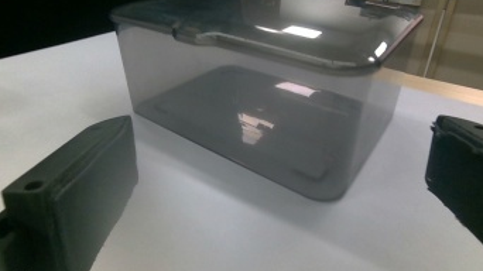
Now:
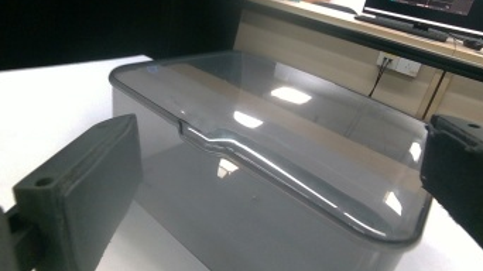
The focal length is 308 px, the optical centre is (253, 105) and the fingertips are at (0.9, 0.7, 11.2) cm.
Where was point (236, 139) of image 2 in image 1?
[223, 30]
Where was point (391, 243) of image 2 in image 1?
[363, 69]
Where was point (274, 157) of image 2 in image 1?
[258, 37]
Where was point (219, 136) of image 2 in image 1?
[208, 31]
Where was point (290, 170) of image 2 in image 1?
[271, 41]
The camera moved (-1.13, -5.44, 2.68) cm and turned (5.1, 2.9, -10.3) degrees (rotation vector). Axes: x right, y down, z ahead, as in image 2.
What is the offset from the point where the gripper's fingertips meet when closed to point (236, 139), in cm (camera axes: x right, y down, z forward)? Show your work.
In image 1: (223, 30)
Lens distortion: small
Without the rotation = (223, 30) rotated by (-5.1, -2.9, 10.3) degrees = (219, 53)
Shift in y = 53 - 139 = -86 px
Pixels from centre = 53 - 105 = -52 px
Depth = (focal length × move down - pixels from centre × move ahead) / shift = (308 × (-5.44) - (-52) × 2.68) / (-86) = (-1675.52 - (-139.36)) / (-86) = -1536.16 / (-86) = 17.9 cm
Right of the camera = (x - centre x) × depth / focal length = (236 - 253) × 17.9 / 308 = -1.0 cm
Down from the camera = (y - centre y) × depth / focal length = (139 - 105) × 17.9 / 308 = 2.0 cm
Offset = (right, down, depth) - fingertips = (-1.0, 2.0, 17.9) - (0.9, 0.7, 11.2) = (-1.9, 1.3, 6.7) cm
Between the fingers? no
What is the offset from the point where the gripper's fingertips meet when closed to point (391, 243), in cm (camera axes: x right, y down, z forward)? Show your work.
In image 1: (363, 69)
Lens distortion: small
Without the rotation = (363, 69) rotated by (-5.1, -2.9, 10.3) degrees = (348, 115)
Shift in y = 115 - 243 = -128 px
Pixels from centre = 115 - 105 = 10 px
Depth = (focal length × move down - pixels from centre × move ahead) / shift = (308 × (-5.44) - 10 × 2.68) / (-128) = (-1675.52 - 26.8) / (-128) = -1702.32 / (-128) = 13.3 cm
Right of the camera = (x - centre x) × depth / focal length = (391 - 253) × 13.3 / 308 = 6.0 cm
Down from the camera = (y - centre y) × depth / focal length = (243 - 105) × 13.3 / 308 = 6.0 cm
Offset = (right, down, depth) - fingertips = (6.0, 6.0, 13.3) - (0.9, 0.7, 11.2) = (5.1, 5.3, 2.1) cm
Between the fingers? no
